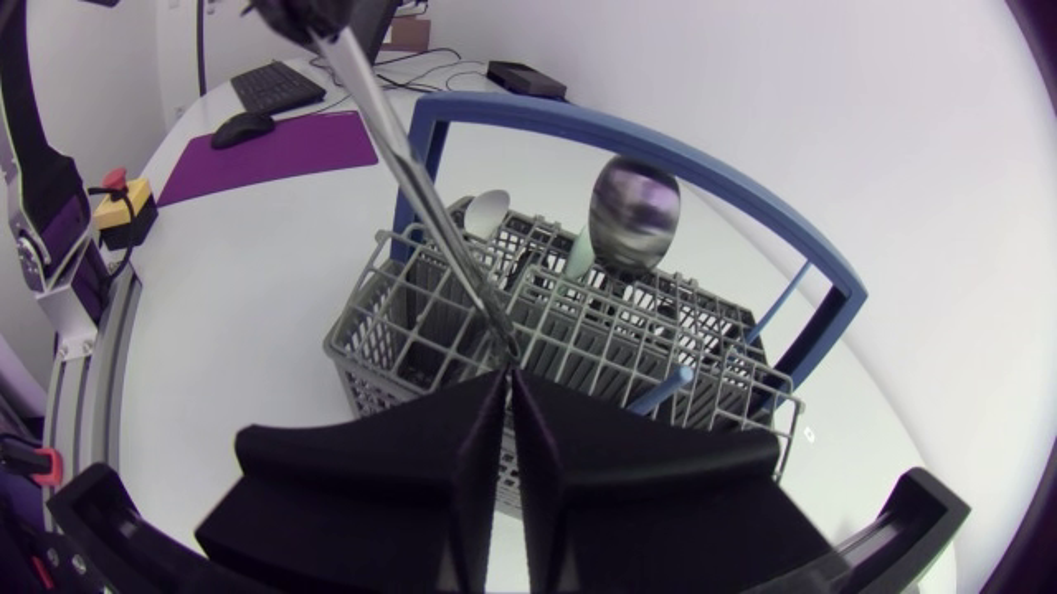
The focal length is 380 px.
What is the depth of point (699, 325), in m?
0.206
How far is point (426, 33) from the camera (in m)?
1.707
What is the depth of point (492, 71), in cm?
96.4
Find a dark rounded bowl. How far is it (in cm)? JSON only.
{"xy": [633, 215], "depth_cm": 15.3}
